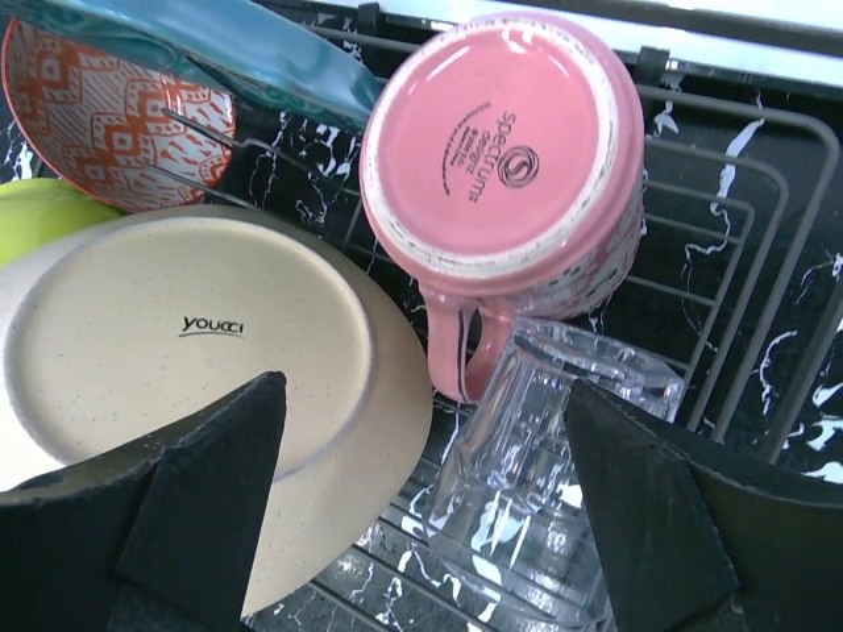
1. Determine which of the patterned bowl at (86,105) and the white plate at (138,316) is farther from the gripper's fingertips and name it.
The patterned bowl.
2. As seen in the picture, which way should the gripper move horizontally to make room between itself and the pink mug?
Left.
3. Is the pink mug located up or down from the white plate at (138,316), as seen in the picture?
Up.
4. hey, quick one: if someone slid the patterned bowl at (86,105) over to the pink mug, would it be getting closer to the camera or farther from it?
Closer.
